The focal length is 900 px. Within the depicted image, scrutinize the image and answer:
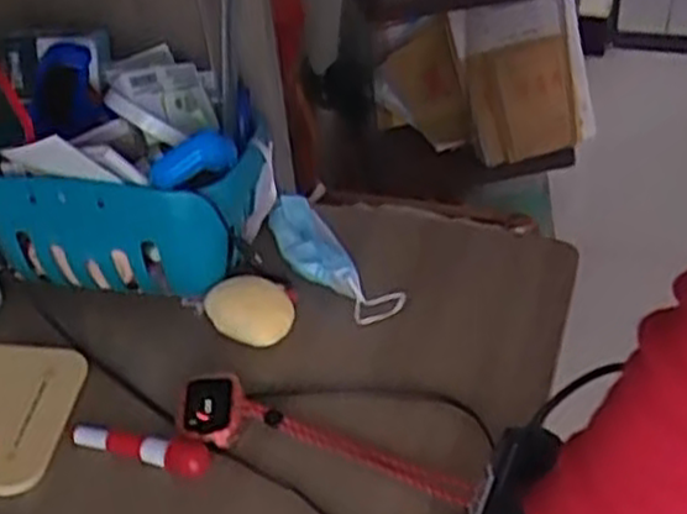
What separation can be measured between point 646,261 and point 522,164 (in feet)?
3.564

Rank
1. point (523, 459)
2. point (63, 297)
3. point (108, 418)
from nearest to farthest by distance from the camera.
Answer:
point (523, 459) → point (108, 418) → point (63, 297)

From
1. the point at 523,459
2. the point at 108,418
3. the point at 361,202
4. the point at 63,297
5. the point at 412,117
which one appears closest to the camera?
the point at 523,459

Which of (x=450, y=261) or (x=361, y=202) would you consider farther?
(x=361, y=202)

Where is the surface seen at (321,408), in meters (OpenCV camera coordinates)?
(-0.016, 0.110, 0.657)

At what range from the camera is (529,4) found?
55.68 inches

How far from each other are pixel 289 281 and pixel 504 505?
329 mm

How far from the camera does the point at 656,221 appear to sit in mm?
2453

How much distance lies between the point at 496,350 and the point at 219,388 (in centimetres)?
21.3

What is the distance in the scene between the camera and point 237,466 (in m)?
0.629

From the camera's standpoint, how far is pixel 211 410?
0.646m

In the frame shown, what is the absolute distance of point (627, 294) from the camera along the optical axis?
2.471m

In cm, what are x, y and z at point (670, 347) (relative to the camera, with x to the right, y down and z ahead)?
(14.0, 3.9, 39.1)

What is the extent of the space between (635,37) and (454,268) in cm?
197.8

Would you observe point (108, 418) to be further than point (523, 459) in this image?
Yes

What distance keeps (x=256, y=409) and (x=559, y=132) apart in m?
1.043

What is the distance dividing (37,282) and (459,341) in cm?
36.4

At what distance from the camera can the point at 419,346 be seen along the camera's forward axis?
0.700m

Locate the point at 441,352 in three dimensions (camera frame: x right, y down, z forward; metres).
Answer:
(0.076, 0.074, 0.697)

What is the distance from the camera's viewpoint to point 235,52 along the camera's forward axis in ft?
2.326

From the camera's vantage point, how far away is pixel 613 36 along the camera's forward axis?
246.3 centimetres

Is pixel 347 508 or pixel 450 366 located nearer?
pixel 347 508

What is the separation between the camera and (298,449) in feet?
2.084
